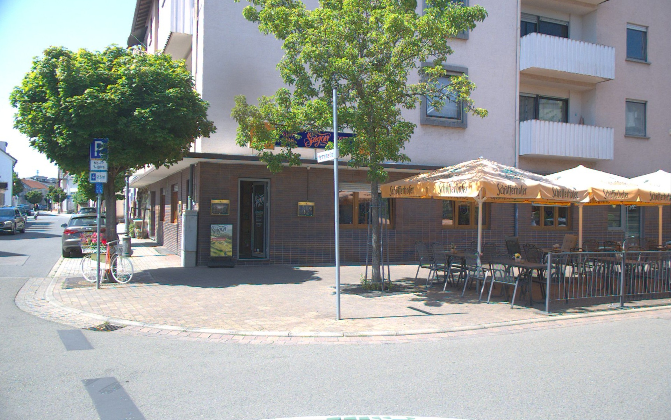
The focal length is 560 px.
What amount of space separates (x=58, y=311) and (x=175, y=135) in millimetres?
4483

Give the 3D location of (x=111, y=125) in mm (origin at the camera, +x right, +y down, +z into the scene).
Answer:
(-4731, -1599, 11615)

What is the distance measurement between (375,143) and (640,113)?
52.7 ft

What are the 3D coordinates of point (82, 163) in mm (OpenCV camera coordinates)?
(-5586, -875, 12204)

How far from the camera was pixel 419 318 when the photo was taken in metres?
9.03

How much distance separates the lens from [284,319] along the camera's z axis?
29.1ft

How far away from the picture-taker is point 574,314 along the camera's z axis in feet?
32.2

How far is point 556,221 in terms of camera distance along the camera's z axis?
20.6m

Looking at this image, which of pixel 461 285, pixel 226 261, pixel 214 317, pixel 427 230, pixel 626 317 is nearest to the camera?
pixel 214 317

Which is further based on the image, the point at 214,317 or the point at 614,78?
the point at 614,78

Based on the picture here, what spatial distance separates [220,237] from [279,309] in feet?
19.6

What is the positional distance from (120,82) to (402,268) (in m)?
8.48

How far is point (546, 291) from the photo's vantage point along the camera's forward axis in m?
12.2

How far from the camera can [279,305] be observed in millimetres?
9950

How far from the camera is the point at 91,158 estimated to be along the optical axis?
11693 millimetres

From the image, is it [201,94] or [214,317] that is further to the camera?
[201,94]

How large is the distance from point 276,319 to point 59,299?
15.4 ft

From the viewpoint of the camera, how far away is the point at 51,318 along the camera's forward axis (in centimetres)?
913

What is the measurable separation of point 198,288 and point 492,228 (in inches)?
438

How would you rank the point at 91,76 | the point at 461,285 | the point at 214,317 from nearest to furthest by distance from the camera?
the point at 214,317 < the point at 91,76 < the point at 461,285

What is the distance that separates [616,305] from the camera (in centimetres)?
1091

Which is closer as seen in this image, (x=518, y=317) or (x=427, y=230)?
(x=518, y=317)

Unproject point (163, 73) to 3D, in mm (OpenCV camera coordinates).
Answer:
(-3790, -2705, 12033)
